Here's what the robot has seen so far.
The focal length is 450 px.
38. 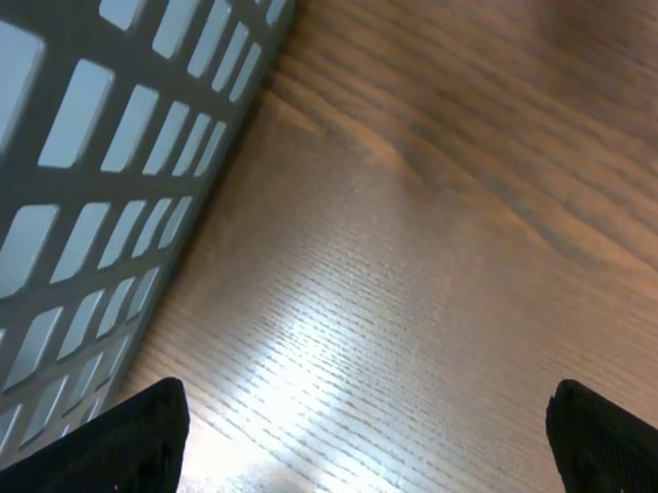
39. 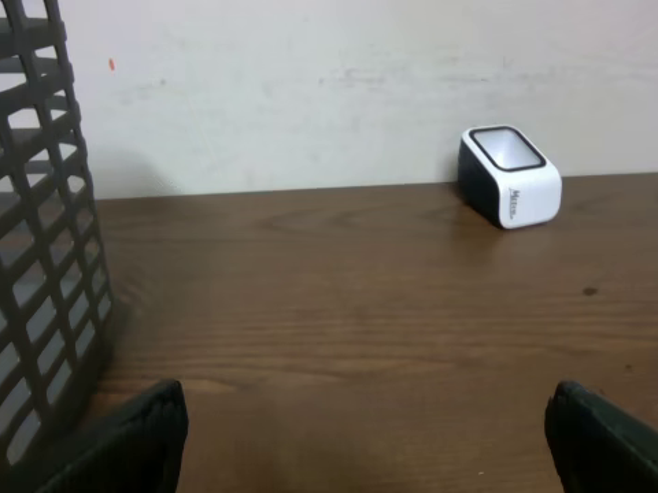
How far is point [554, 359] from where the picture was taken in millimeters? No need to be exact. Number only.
326
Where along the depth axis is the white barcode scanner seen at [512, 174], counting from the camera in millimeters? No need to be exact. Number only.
480
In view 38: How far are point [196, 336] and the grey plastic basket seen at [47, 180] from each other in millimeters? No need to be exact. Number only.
168
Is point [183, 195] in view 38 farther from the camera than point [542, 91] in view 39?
No
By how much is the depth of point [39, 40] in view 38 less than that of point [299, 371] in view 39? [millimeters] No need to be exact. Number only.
238
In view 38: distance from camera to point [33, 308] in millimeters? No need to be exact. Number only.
131
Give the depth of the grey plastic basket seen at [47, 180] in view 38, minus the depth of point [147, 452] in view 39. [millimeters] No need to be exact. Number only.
24
